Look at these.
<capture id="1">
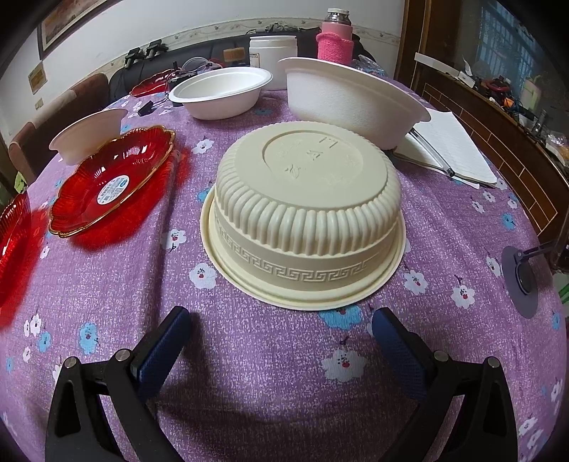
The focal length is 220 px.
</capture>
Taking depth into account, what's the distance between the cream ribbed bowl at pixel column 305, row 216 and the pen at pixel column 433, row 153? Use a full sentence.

The real-world distance between the cream ribbed bowl at pixel column 305, row 216 and the pen at pixel column 433, row 153 is approximately 22.3 cm.

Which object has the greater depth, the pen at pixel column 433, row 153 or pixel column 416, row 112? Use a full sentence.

From the camera's viewpoint, the farther of the pen at pixel column 433, row 153 and pixel column 416, row 112 is the pen at pixel column 433, row 153.

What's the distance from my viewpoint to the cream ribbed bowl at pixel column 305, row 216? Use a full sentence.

The cream ribbed bowl at pixel column 305, row 216 is at a depth of 9.2 cm.

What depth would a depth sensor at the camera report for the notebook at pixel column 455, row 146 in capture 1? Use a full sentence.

The camera is separated from the notebook at pixel column 455, row 146 in capture 1 by 20.6 cm.

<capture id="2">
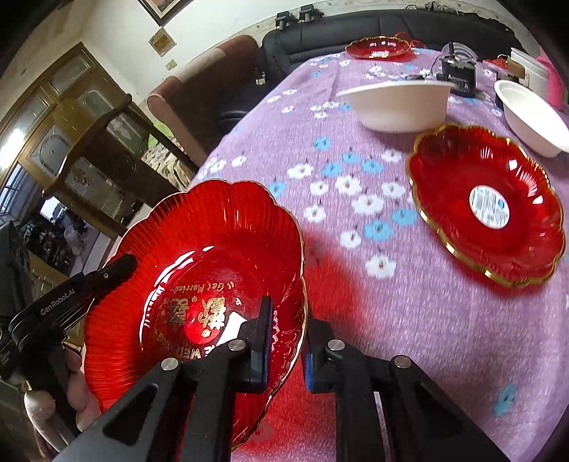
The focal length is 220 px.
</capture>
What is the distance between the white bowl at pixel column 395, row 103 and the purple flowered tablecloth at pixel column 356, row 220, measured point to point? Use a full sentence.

Between the white bowl at pixel column 395, row 103 and the purple flowered tablecloth at pixel column 356, row 220, the distance is 10.8 cm.

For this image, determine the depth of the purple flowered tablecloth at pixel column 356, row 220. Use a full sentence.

The distance from the camera to the purple flowered tablecloth at pixel column 356, row 220 is 16.8 cm.

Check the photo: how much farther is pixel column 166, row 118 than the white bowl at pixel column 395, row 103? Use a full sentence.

From the viewpoint, pixel column 166, row 118 is farther than the white bowl at pixel column 395, row 103 by approximately 81.3 cm.

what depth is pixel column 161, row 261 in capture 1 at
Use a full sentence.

The depth of pixel column 161, row 261 in capture 1 is 12.9 cm.

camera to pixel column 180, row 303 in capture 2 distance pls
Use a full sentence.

Seen from the camera, pixel column 180, row 303 in capture 2 lies at a depth of 17.9 cm.

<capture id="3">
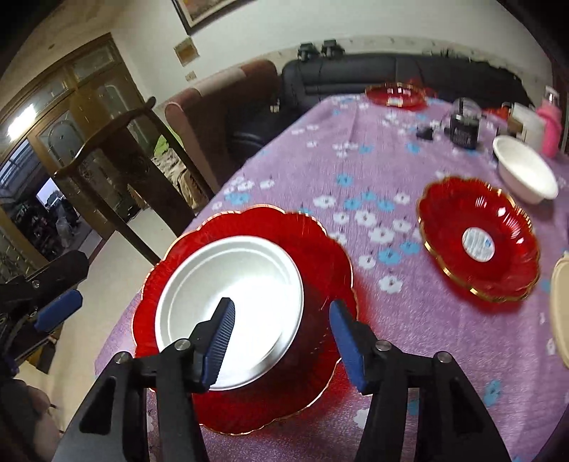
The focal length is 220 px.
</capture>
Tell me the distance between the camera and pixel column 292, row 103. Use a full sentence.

Pixel column 292, row 103 is at a depth of 129.1 cm.

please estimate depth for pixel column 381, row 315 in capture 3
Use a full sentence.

The range from the camera to pixel column 381, row 315 in capture 3 is 16.1 cm.

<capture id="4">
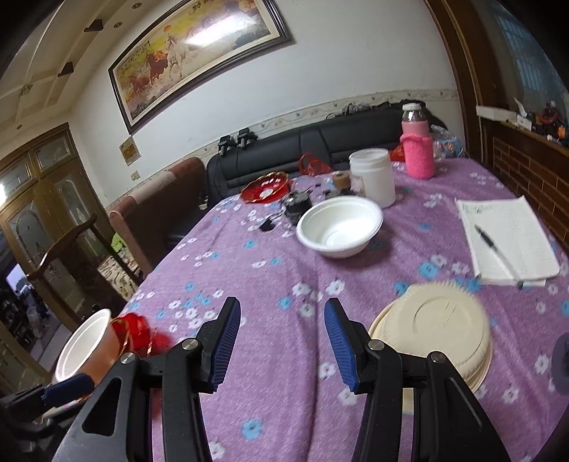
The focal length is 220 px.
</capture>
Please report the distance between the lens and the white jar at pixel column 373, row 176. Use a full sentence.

The distance between the lens and the white jar at pixel column 373, row 176 is 36.2 cm.

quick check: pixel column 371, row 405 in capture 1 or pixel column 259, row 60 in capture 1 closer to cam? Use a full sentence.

Out of pixel column 371, row 405 in capture 1 and pixel column 259, row 60 in capture 1, closest to the camera is pixel column 371, row 405 in capture 1.

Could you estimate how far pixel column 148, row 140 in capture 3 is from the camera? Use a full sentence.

The distance from the camera to pixel column 148, row 140 in capture 3 is 241.6 cm.

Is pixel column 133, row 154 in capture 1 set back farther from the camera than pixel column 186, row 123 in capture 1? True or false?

false

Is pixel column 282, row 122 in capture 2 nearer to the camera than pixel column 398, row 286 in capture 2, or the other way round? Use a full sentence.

Comparing pixel column 398, row 286 in capture 2 and pixel column 282, row 122 in capture 2, the smaller distance from the camera belongs to pixel column 398, row 286 in capture 2.

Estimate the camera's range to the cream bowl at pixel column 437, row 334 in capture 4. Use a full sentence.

The camera depth at the cream bowl at pixel column 437, row 334 in capture 4 is 13.6 cm.

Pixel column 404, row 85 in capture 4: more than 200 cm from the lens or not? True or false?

false

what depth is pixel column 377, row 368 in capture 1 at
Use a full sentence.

Pixel column 377, row 368 in capture 1 is at a depth of 9.4 cm.

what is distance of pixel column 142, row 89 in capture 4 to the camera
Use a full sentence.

Looking through the camera, pixel column 142, row 89 in capture 4 is about 143.0 cm away.

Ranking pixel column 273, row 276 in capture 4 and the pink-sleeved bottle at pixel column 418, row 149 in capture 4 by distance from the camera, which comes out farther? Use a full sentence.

Of pixel column 273, row 276 in capture 4 and the pink-sleeved bottle at pixel column 418, row 149 in capture 4, the one sitting further away is the pink-sleeved bottle at pixel column 418, row 149 in capture 4.

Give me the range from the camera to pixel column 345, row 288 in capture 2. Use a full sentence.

Pixel column 345, row 288 in capture 2 lies at roughly 14.7 cm from the camera.

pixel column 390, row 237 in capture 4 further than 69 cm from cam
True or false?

false

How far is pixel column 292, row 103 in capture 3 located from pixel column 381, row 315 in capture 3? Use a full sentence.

The direct distance between pixel column 292, row 103 in capture 3 and pixel column 381, row 315 in capture 3 works out to 154.3 cm.

